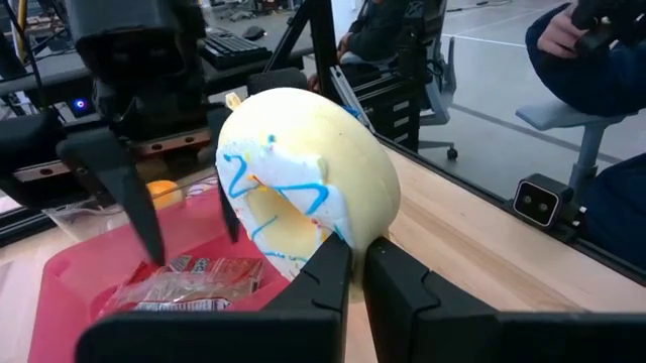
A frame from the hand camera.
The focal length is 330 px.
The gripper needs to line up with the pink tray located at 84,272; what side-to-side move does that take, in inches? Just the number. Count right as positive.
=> -10.9
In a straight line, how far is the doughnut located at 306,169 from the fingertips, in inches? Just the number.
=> 1.3
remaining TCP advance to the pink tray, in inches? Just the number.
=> 8.1
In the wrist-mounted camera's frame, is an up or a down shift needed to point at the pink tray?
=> down
